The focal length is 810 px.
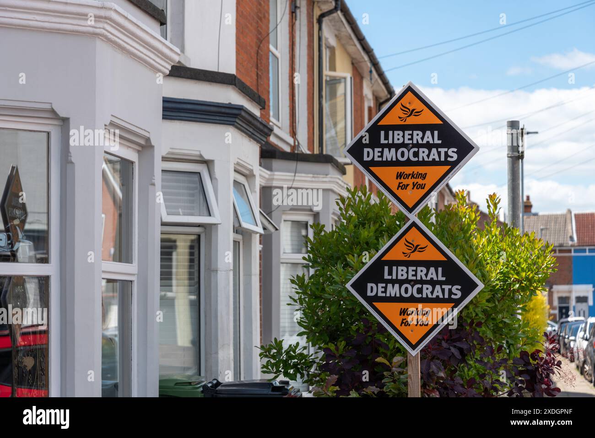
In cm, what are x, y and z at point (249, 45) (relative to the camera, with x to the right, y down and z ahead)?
(-64, -230, 1072)

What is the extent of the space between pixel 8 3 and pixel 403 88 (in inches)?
102

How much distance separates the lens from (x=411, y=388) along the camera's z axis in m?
4.80

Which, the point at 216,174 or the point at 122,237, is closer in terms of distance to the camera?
the point at 122,237

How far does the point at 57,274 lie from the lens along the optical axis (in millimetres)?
5422

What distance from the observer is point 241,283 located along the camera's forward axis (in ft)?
32.8

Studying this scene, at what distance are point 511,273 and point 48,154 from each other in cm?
370

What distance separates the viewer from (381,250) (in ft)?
15.6

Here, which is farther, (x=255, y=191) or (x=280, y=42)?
(x=280, y=42)

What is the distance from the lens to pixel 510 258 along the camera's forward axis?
6.67 metres

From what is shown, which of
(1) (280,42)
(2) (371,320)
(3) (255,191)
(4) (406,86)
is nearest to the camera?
(4) (406,86)

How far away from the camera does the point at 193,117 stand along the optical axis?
8.15 metres

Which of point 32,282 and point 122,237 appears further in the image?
point 122,237

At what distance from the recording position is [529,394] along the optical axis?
6328mm

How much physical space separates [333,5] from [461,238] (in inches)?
388

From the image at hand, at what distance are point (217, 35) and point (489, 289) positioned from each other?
4510 mm

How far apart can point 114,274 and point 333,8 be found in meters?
10.4

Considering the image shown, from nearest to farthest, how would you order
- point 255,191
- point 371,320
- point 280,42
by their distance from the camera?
point 371,320 < point 255,191 < point 280,42

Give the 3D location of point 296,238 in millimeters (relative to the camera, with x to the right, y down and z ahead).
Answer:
(-18, 303, 12461)

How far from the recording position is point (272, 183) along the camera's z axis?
11578 millimetres

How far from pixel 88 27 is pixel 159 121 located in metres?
1.37

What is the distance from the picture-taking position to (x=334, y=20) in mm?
16172

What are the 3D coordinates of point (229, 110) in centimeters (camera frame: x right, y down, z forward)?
(-70, -112, 834)
